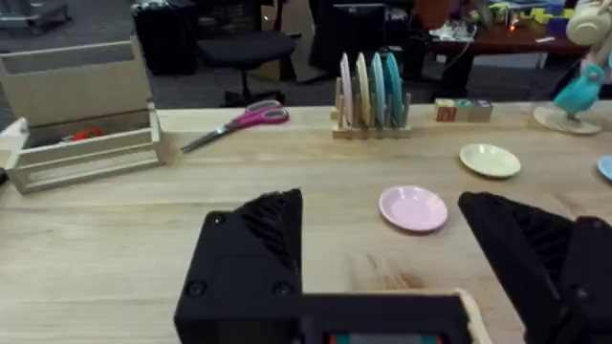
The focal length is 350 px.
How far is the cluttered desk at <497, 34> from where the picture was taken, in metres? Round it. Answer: 1.37 metres
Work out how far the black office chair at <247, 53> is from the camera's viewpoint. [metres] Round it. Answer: 1.89 metres
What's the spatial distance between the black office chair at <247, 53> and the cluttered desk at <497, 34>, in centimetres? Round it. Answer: 119 centimetres
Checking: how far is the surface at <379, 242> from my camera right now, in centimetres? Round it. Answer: 39 centimetres
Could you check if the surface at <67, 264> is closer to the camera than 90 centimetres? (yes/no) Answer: yes
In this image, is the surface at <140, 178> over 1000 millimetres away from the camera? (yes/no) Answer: no
